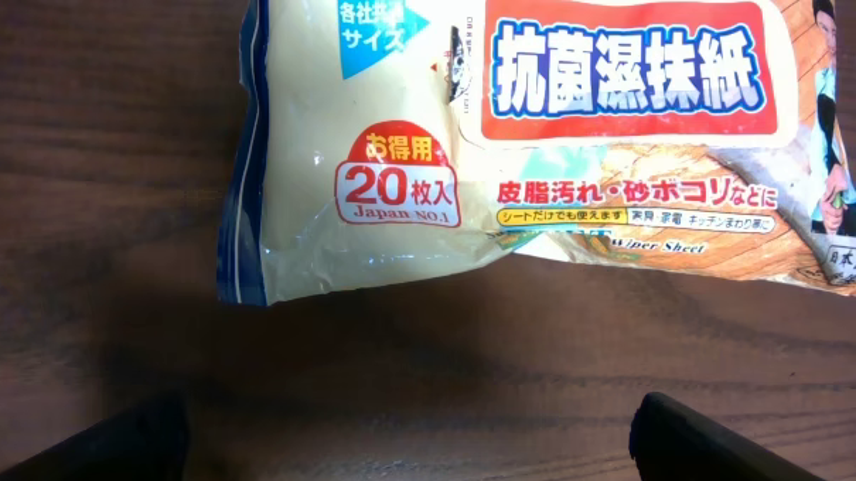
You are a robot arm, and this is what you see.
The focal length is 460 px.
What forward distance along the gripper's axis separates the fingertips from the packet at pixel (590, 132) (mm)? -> 63 millimeters.
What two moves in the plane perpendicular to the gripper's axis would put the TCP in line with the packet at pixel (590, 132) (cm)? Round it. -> Right by 5 centimeters, then up by 5 centimeters.
